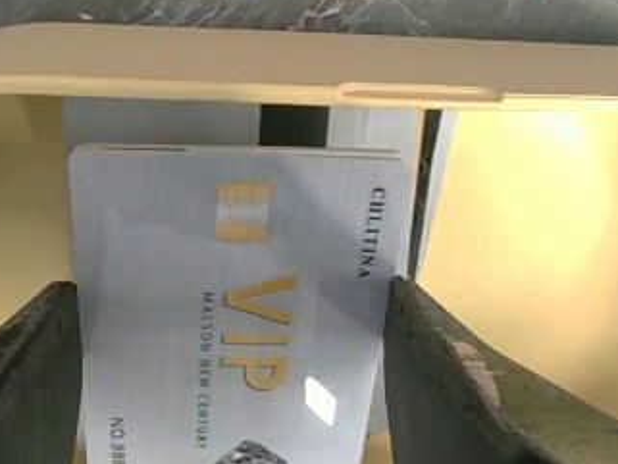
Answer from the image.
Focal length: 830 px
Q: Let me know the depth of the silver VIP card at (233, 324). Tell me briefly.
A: Around 0.145 meters.
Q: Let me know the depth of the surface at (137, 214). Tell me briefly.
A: Around 0.131 meters.
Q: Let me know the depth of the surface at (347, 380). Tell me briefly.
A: Around 0.156 meters.
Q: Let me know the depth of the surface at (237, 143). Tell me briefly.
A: Around 0.135 meters.
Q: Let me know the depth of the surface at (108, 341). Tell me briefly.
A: Around 0.145 meters.
